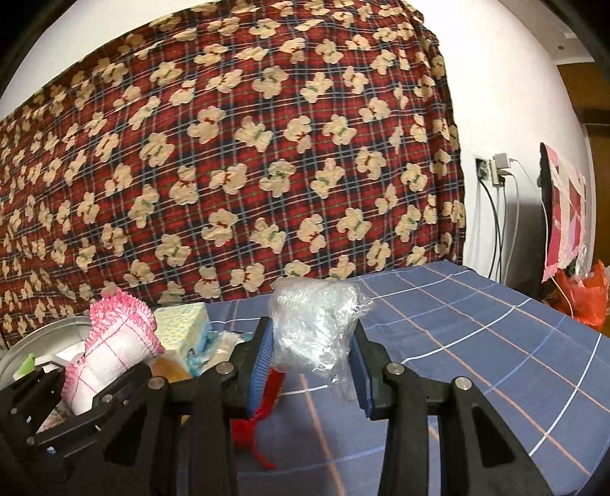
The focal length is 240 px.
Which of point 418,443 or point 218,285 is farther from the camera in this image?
point 218,285

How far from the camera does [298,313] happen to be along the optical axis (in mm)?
119

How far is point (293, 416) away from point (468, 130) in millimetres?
836

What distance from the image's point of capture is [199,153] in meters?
0.377

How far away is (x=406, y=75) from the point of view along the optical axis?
435 millimetres

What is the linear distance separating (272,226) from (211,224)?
12.4cm

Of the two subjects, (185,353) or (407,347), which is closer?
(185,353)

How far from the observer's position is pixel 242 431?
5.89 inches

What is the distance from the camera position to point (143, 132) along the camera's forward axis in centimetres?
32.9

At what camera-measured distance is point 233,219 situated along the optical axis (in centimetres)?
43.6

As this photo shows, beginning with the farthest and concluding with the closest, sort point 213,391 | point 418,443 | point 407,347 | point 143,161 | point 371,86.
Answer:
point 371,86 > point 143,161 > point 407,347 > point 213,391 > point 418,443

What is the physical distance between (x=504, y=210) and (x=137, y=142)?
3.510 ft

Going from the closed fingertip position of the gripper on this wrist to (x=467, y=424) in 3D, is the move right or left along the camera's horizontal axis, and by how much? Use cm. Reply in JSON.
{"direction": "right", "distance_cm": 4.5}

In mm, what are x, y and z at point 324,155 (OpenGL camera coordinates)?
(35, 226, -457)

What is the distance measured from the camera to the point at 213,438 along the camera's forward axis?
0.044 meters

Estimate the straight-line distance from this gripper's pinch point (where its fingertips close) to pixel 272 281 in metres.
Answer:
0.379

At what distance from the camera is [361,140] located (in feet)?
1.497

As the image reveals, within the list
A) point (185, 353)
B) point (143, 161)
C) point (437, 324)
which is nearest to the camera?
point (185, 353)

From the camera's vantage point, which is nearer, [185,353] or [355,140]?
[185,353]

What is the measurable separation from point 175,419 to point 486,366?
29.6 centimetres

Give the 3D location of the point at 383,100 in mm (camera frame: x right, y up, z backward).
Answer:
(176, 378, -431)

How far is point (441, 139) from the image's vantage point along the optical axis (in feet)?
1.516

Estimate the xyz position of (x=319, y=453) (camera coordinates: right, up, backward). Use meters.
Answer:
(0.009, -0.155, -0.145)

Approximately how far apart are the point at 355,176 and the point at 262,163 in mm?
200

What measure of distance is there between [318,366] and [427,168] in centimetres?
57.8

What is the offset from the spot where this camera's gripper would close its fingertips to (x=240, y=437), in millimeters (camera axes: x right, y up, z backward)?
(-55, -104, -16)

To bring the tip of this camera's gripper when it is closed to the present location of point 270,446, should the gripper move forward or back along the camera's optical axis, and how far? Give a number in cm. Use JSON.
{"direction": "forward", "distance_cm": 2.4}
